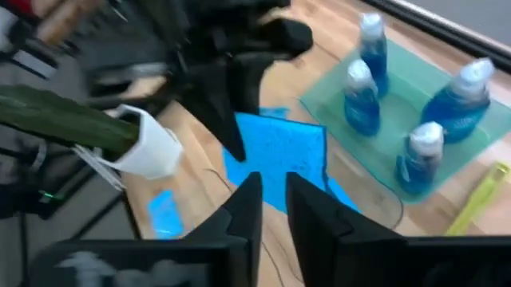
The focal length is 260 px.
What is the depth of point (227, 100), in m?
0.192
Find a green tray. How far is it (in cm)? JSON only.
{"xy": [417, 79], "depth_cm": 46.4}
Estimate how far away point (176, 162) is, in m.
0.624
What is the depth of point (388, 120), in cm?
46.2
